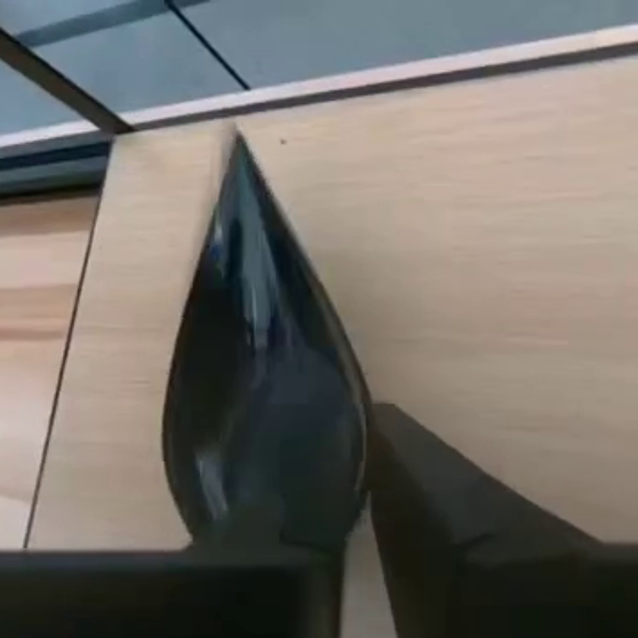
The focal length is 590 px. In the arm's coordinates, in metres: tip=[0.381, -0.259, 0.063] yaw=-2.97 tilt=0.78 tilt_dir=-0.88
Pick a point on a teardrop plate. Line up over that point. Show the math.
Teardrop plate: pixel (264, 388)
Going straight down, the gripper lands at: (402, 442)
Error right in the image ~ -0.026 m
Error up in the image ~ 0.011 m
Image right, in the arm's axes = (cos(yaw), sin(yaw)) = (cos(-2.97), sin(-2.97)) = (-0.985, -0.171)
Image up, in the arm's axes = (-sin(yaw), cos(yaw)) = (0.171, -0.985)
Move = error right * image right + error up * image up = -0.026 * (-0.985, -0.171) + 0.011 * (0.171, -0.985) = (0.027, -0.006) m
Target = tip + move = (0.381, -0.259) + (0.027, -0.006) = (0.408, -0.265) m
Distance to move = sqrt(0.027**2 + (-0.006)**2) = 0.028 m
Already lined up (within 0.02 m)? 0.028 >= 0.02, so no
